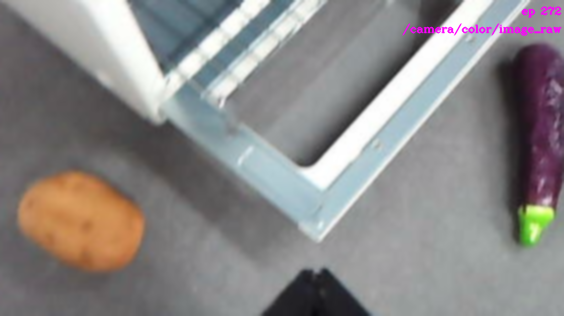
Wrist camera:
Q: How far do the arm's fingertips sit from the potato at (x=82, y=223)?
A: Approx. 0.350 m.
